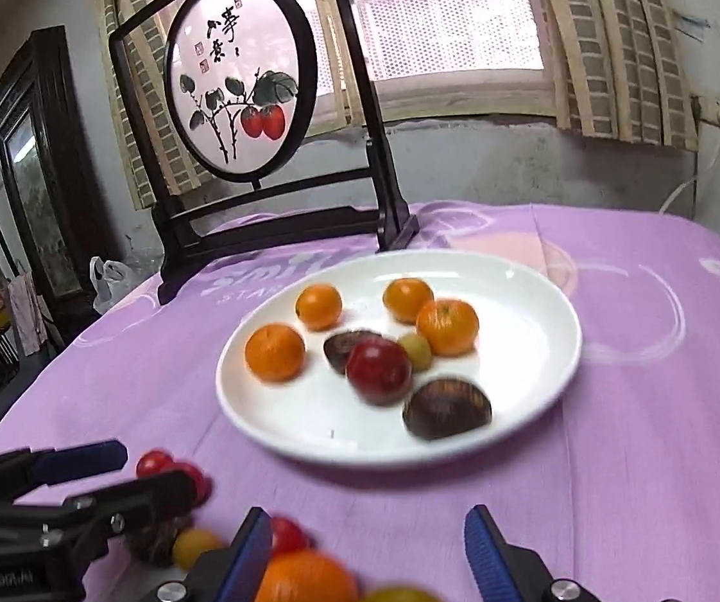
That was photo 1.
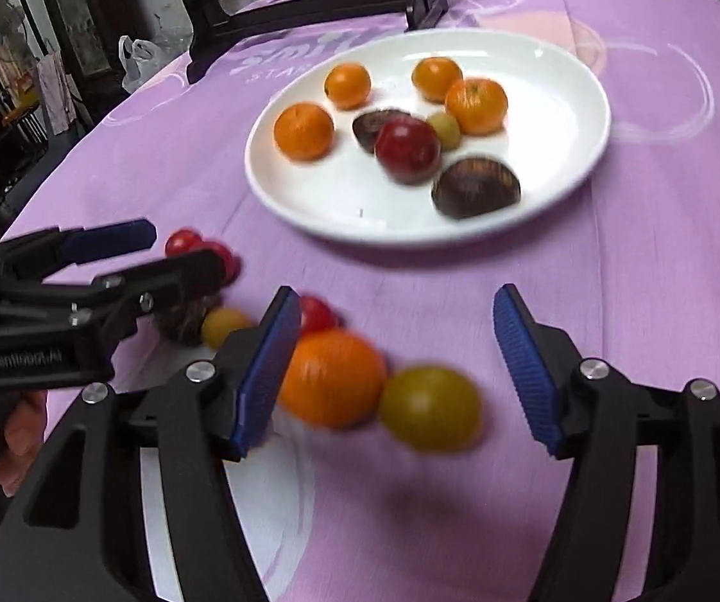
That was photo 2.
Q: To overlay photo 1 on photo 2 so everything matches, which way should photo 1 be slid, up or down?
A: up
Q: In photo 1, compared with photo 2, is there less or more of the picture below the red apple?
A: less
